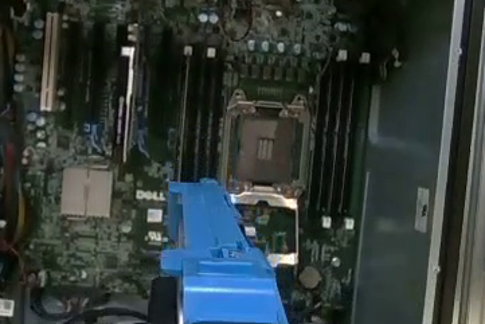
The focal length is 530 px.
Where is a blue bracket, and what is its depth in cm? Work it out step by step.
Pixel: (225, 304)
Endpoints: (177, 321), (282, 301)
Span in pixels = sqrt((282 - 177)^2 + (321 - 301)^2) = 107 px
True span ≈ 2.2 cm
Distance from the camera = focal length * true span / span in pixels = 530 * 2.2 / 107 = 10.9 cm
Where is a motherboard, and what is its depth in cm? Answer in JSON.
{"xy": [183, 116], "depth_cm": 48.3}
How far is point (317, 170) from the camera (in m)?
0.489
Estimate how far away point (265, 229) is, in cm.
49.6
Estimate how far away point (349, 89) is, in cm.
48.6
